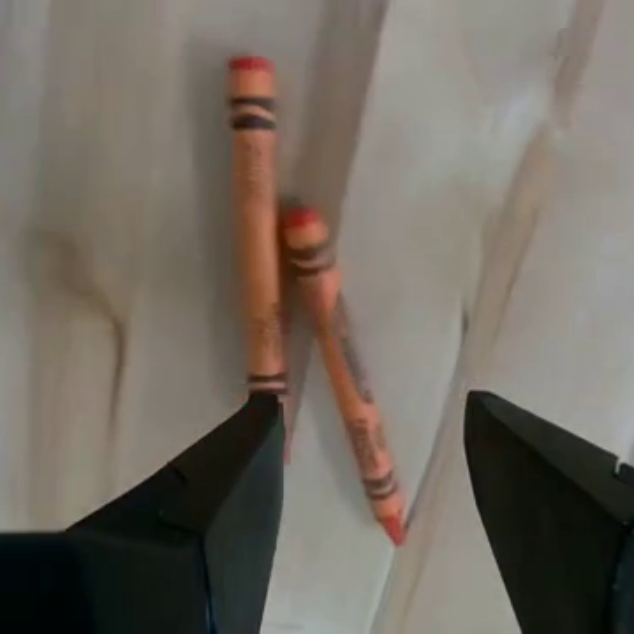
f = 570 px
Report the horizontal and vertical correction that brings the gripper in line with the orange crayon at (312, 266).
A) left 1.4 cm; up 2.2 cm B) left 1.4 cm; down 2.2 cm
A)
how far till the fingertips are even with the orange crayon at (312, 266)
2.7 cm
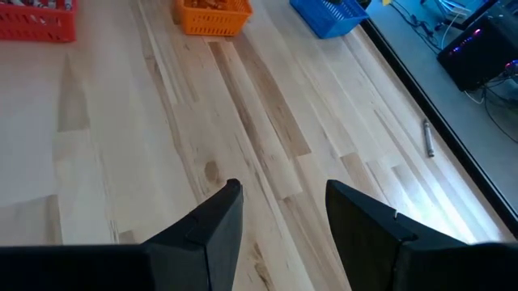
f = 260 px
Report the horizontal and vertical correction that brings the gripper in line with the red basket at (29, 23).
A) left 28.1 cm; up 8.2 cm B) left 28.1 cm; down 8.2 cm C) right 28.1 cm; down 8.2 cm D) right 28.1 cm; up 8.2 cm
A)
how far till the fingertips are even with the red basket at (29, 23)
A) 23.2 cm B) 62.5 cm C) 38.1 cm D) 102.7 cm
A)
